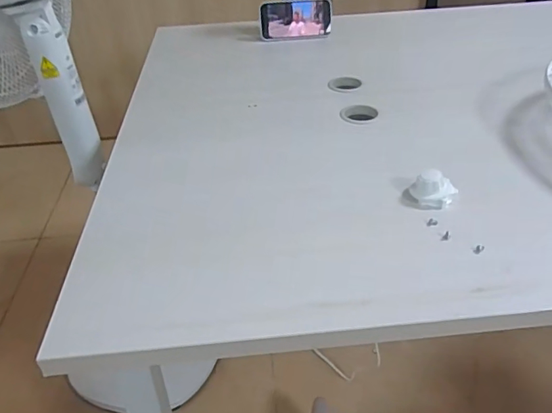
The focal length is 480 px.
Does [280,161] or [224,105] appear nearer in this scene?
[280,161]

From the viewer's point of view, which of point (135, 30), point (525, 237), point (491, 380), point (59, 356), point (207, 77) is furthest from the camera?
point (135, 30)

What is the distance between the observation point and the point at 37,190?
6.265ft

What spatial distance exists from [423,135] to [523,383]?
794 millimetres

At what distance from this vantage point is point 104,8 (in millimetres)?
1829

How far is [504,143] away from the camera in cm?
70.5

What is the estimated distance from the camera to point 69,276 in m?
0.53

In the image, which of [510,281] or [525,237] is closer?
[510,281]

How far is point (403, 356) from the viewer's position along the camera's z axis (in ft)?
3.98

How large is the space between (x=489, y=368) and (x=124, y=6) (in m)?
1.71

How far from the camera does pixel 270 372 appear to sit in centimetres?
122.2

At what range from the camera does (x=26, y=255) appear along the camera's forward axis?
1644mm

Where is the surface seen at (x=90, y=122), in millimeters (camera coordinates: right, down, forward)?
(-341, -154, 901)

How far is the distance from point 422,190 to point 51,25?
63.3 centimetres

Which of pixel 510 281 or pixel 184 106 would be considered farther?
pixel 184 106

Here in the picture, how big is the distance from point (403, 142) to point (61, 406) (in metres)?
1.09

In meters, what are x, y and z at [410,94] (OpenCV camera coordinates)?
(0.231, -0.193, 0.831)

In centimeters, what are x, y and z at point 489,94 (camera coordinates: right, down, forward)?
(35.7, -18.8, 80.7)

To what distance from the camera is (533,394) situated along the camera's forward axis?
115.4cm

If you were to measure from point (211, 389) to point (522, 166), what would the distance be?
0.90 meters

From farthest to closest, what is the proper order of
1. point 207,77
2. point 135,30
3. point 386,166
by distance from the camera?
point 135,30
point 207,77
point 386,166

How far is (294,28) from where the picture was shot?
106.9 cm

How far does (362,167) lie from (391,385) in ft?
2.42
